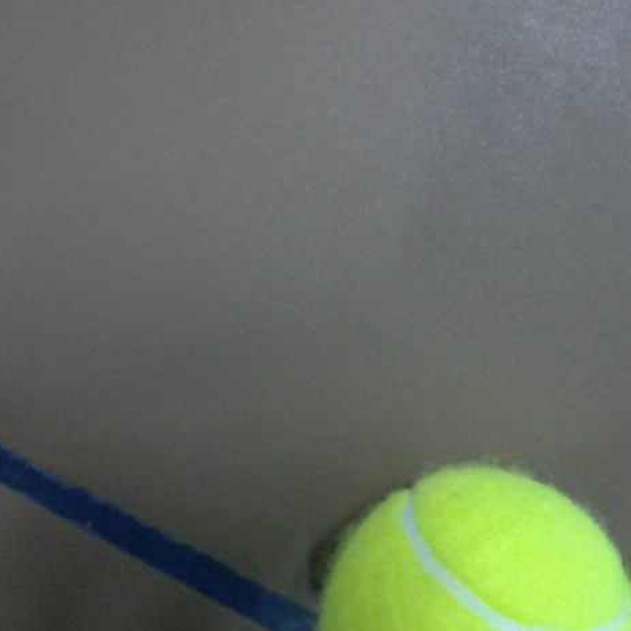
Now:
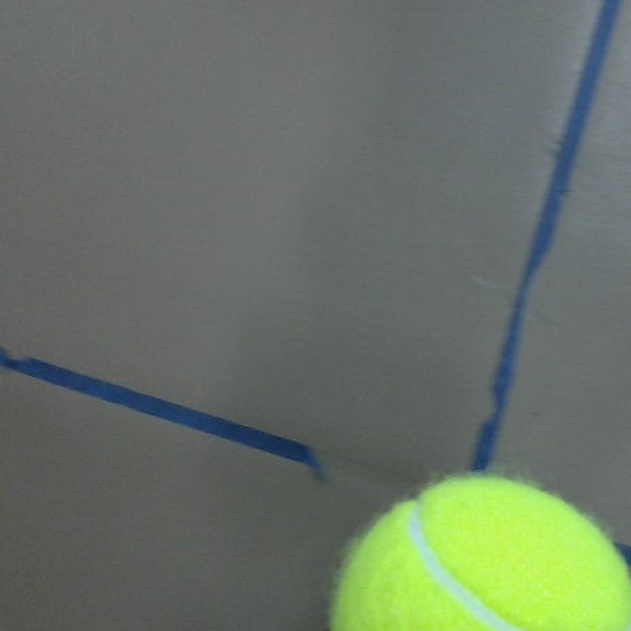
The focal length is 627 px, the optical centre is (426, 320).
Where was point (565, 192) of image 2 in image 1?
out of view
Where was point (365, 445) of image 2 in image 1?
out of view
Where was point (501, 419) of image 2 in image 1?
out of view
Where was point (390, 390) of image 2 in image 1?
out of view
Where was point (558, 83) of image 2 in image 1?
out of view
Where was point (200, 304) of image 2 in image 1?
out of view
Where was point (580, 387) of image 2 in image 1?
out of view
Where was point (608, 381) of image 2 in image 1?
out of view
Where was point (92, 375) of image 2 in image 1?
out of view
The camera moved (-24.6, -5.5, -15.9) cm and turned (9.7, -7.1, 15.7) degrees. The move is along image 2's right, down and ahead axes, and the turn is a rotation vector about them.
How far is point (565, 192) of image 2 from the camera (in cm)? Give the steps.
Same point in image 1: out of view, so can't triangulate
Estimated depth ≈ 34.0 cm
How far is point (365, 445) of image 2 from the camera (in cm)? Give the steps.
Same point in image 1: out of view, so can't triangulate
Estimated depth ≈ 33.8 cm
